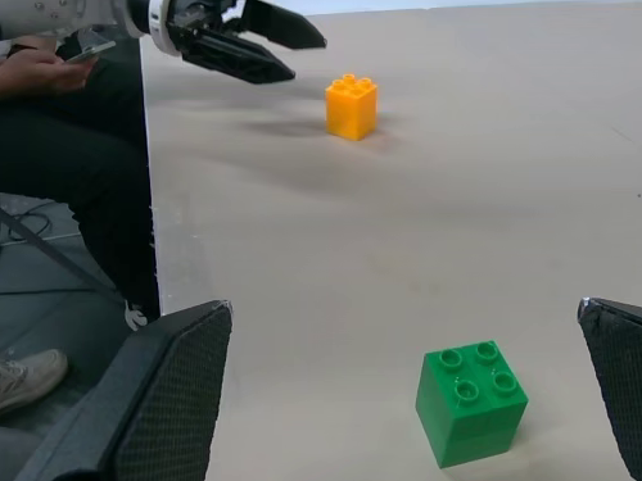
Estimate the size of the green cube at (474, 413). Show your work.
Physical size ≈ 4.4 cm
Edge pixels: (458, 348), (485, 457)
Apparent size = √((485 − 458)² + (457 − 348)²) = 112 px
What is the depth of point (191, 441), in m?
0.077
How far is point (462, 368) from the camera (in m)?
0.195
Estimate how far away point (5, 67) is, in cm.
82.8
